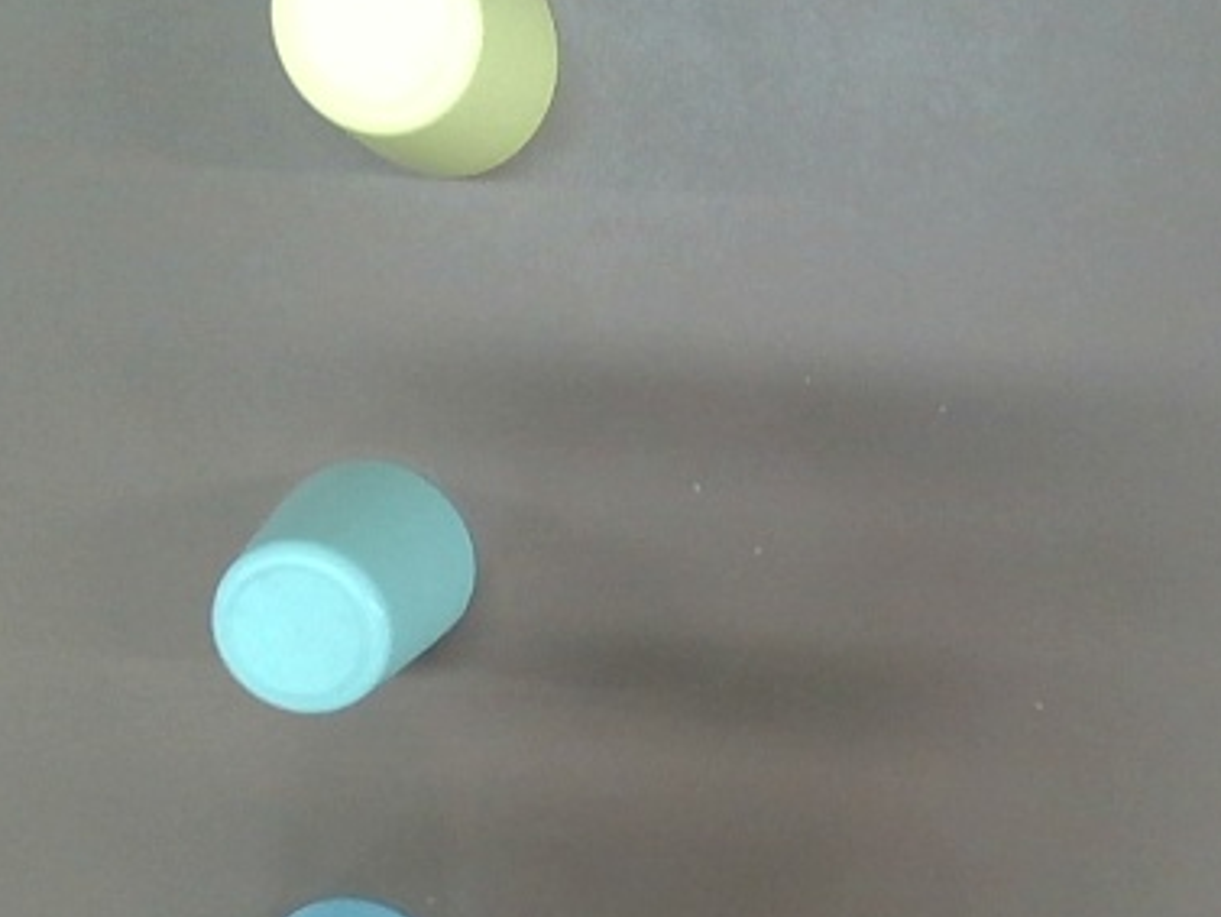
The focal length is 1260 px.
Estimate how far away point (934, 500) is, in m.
0.454
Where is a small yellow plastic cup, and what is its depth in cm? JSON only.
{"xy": [412, 30], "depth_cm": 33.0}
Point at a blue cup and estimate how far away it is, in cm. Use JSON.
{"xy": [354, 575], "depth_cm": 38.2}
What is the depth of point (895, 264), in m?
0.427
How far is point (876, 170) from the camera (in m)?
0.417
